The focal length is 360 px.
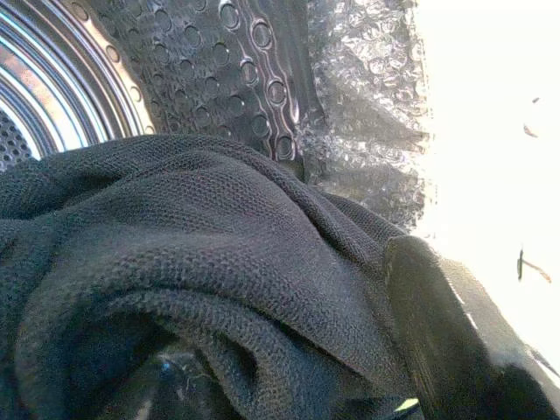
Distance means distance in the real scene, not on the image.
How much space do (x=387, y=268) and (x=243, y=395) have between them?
4.7cm

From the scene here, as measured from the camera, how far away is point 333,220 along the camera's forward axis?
0.100 m

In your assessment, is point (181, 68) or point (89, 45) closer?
point (181, 68)

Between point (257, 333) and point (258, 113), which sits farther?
point (258, 113)

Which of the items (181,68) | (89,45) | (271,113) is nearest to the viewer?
(271,113)

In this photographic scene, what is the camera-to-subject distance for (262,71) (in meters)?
0.277

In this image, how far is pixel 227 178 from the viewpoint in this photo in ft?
0.269

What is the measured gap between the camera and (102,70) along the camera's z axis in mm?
478

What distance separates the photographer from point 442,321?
0.213 feet

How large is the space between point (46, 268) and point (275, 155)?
24.1 cm

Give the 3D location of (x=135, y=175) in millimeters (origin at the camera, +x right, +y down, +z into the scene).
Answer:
(-37, -8, 87)

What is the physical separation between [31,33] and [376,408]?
0.578 metres

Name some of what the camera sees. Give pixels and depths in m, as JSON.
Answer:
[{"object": "perforated drum wall", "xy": [220, 60], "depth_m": 0.312}]

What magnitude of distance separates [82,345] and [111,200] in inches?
1.18

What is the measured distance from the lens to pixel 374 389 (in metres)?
0.083

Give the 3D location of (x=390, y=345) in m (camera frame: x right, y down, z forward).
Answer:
(0.026, 0.033, 0.086)

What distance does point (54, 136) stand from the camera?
507 mm

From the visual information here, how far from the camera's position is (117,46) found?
0.448 meters
